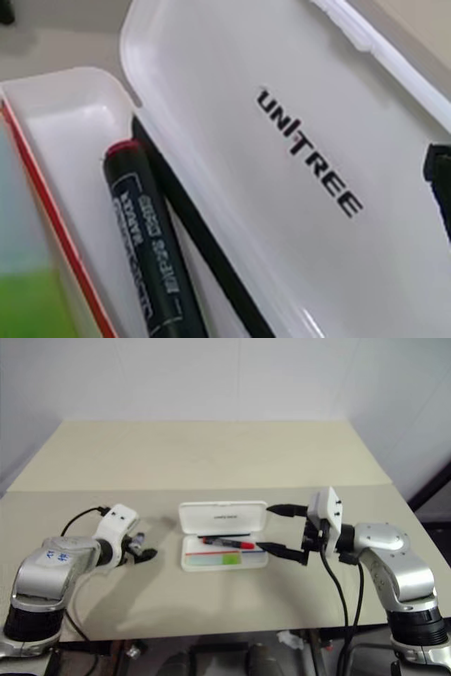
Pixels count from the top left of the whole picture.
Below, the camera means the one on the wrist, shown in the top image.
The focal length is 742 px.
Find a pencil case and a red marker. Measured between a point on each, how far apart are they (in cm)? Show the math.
Pencil case: pixel (284, 165), depth ≈ 24.9 cm
Red marker: pixel (176, 312), depth ≈ 23.7 cm
Offset across the image ≈ 6.0 cm
Depth offset = 24.9 - 23.7 = 1.2 cm
Total distance = √(offset across the image² + depth offset²) = √(6.0² + 1.2²) = 6.1 cm
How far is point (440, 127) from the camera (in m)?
0.193
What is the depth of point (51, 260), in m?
0.258
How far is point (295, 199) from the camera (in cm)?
24.5
